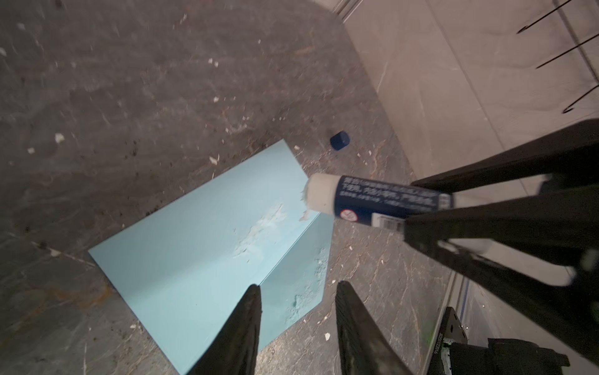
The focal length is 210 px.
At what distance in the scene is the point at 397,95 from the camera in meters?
0.61

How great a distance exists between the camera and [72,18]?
0.609 ft

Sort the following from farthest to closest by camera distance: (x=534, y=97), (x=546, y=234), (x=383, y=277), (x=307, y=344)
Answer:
(x=534, y=97) → (x=383, y=277) → (x=307, y=344) → (x=546, y=234)

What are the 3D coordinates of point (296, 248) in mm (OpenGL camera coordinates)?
(-3, -80, -252)

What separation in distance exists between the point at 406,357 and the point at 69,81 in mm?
491

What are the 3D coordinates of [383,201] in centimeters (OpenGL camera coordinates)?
(4.4, -1.2, -10.9)

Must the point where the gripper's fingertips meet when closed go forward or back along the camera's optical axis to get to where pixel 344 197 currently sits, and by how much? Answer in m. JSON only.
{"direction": "forward", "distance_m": 0.024}

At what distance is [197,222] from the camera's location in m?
0.19

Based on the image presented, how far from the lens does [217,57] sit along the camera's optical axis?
0.900 feet

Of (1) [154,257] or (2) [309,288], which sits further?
(2) [309,288]

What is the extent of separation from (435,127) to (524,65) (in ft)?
0.62

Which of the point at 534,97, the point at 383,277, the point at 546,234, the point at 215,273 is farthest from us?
the point at 534,97

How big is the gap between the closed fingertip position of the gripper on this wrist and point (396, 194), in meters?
0.07

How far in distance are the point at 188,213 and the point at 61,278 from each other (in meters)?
0.08

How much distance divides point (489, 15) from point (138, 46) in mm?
656

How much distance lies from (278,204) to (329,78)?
307 millimetres

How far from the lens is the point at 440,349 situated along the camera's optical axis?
1.165 ft

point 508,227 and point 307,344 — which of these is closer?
point 508,227

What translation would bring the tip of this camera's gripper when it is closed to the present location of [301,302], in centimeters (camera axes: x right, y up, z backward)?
(0.3, -7.9, -13.9)

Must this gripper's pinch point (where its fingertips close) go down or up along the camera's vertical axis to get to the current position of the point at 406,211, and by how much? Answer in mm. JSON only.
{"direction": "up", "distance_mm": 35}

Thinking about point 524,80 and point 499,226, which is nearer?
point 499,226

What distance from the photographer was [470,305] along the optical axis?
500mm

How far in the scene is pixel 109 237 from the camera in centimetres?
15.5

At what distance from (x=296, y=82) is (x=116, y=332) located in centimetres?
35.8

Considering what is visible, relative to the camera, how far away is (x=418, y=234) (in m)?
0.10

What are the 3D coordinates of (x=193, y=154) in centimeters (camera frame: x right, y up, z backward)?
(-10.8, 2.2, -21.3)

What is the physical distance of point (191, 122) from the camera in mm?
223
